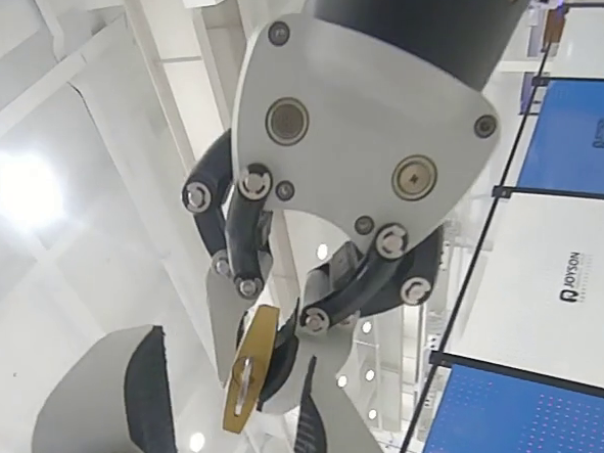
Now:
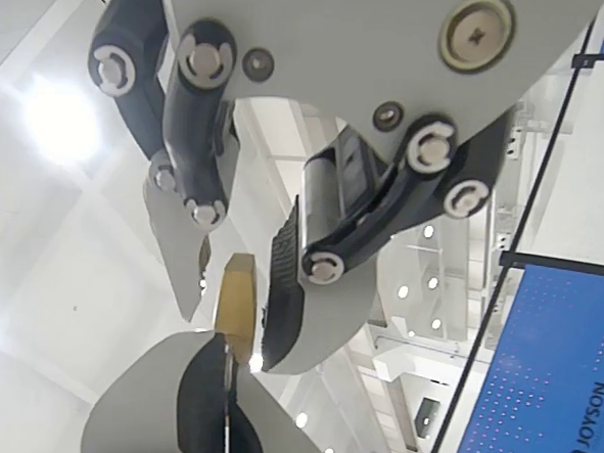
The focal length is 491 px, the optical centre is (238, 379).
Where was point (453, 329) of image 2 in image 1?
[387, 420]
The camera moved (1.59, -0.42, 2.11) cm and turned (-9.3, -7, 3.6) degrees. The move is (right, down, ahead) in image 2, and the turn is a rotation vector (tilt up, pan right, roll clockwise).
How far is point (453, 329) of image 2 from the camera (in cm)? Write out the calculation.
Match in image 1: (387, 420)
Lens distortion: small
Corrected for the turn = (387, 420) rotated by (9.3, 7, -3.6) degrees = (456, 328)
Parallax in x = 456 - 453 = 3 px, too small to triangulate
Depth ≈ 679.9 cm
